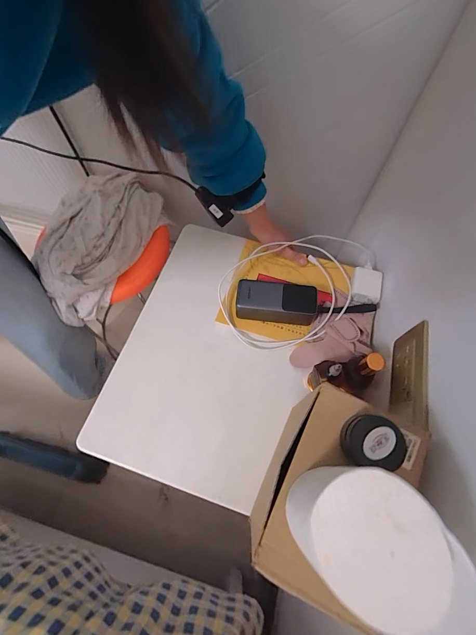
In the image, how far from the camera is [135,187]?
651 millimetres

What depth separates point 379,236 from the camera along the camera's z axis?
0.535 m

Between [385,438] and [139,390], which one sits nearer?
[385,438]

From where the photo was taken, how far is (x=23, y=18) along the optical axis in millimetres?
179

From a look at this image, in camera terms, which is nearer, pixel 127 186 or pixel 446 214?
pixel 446 214

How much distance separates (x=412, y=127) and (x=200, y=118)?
0.299m

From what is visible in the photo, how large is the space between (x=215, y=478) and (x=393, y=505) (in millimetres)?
310

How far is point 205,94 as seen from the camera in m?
0.380

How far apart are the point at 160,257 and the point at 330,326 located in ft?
1.233

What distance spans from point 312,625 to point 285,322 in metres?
0.517

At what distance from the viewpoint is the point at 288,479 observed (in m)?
0.259

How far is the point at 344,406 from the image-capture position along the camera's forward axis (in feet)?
0.929

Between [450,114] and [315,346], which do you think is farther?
[315,346]

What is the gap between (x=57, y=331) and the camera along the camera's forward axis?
22.02 inches

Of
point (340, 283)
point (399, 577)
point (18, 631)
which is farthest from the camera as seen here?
point (340, 283)

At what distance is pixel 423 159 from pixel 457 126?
61 mm

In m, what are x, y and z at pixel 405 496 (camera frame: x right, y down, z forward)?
(0.096, 0.103, 0.168)

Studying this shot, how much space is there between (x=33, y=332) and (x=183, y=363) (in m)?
0.288

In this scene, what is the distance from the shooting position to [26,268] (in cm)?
50.0

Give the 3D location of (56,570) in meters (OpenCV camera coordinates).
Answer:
(-0.262, 0.367, 0.425)

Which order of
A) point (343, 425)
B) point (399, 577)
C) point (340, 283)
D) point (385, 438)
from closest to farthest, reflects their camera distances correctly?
point (399, 577), point (385, 438), point (343, 425), point (340, 283)

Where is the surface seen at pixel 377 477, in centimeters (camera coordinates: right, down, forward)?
(8.2, 9.4, 17.2)

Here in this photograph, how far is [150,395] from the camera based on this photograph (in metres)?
0.480
